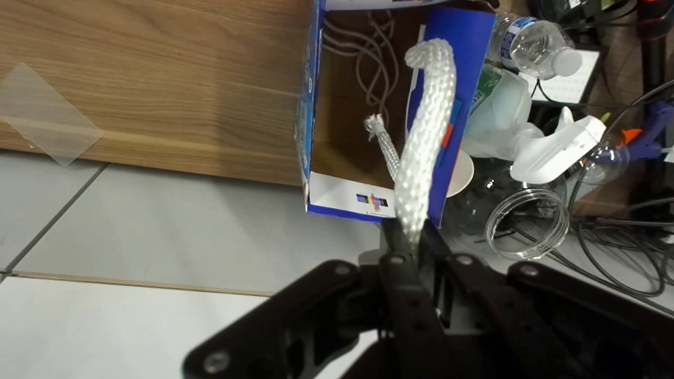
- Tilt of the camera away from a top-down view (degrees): 30°
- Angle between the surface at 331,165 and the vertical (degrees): 1°
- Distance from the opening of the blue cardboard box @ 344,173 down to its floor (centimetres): 22.9 centimetres
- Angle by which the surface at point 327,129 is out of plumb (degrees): 87°
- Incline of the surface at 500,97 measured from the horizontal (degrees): 52°
